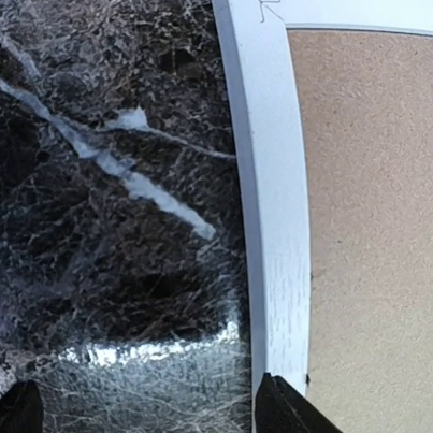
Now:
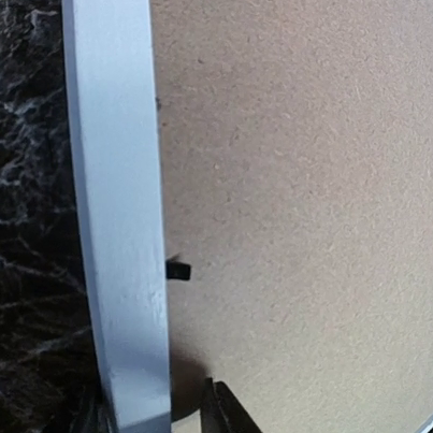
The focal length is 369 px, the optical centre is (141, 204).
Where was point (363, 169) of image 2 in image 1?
out of view
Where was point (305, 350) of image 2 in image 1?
[405, 396]
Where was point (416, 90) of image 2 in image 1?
out of view
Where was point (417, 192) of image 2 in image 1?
out of view
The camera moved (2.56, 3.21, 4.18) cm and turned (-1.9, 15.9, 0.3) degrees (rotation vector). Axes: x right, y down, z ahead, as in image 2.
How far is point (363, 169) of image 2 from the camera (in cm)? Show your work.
Same point in image 1: out of view, so can't triangulate
Depth ~ 10.5 cm
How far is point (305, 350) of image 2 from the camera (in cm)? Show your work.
Same point in image 1: (405, 396)
Lens distortion: too large to triangulate
Depth ~ 11.0 cm
